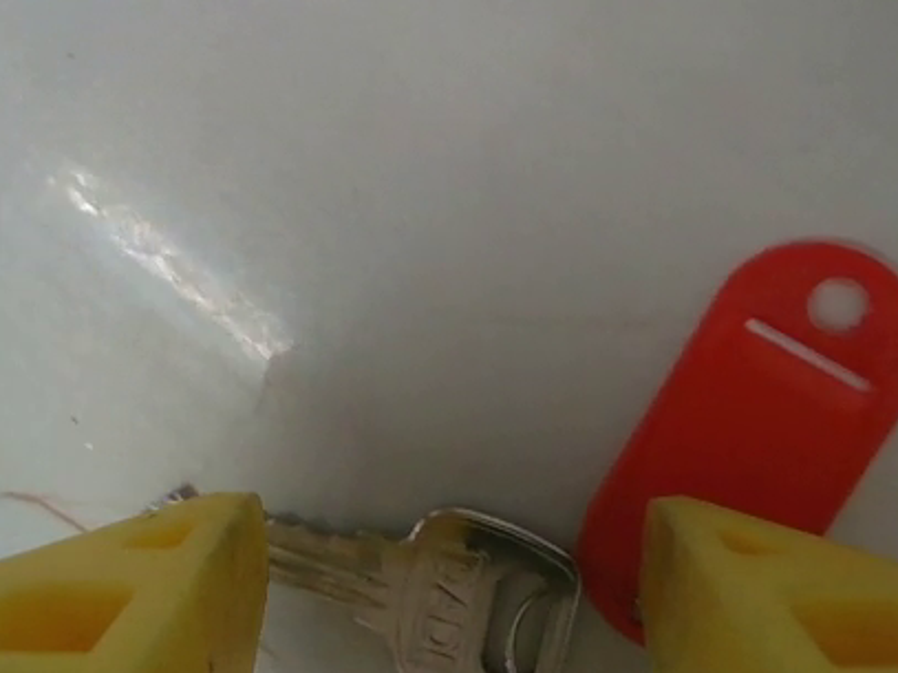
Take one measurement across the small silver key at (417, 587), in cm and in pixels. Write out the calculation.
Physical span: about 2.0 cm
Edge pixels: (392, 662), (444, 508)
Span in the image = sqrt((444 - 392)^2 + (662 - 508)^2) = 163 px
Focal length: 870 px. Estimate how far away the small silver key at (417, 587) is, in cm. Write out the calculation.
Distance = focal length * physical span / span in the image = 870 * 2.0 / 163 = 10.7 cm
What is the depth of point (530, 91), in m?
0.095
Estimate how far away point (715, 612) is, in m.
0.071
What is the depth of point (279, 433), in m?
0.103
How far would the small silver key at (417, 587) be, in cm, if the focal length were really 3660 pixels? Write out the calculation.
Distance = focal length * physical span / span in the image = 3660 * 2.0 / 163 = 44.9 cm
